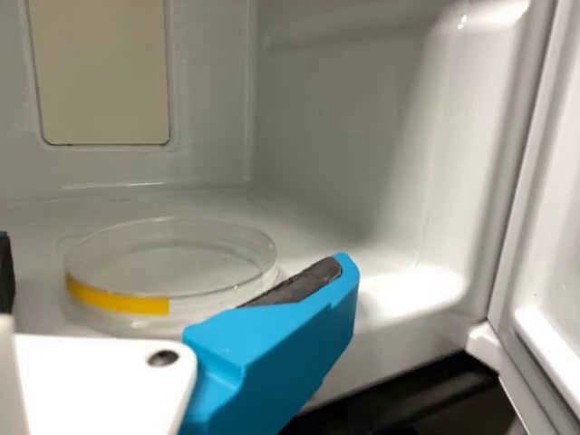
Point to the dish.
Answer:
[172, 263]

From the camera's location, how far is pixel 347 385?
184mm

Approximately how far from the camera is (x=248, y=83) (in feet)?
1.293

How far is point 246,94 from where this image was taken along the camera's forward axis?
397mm
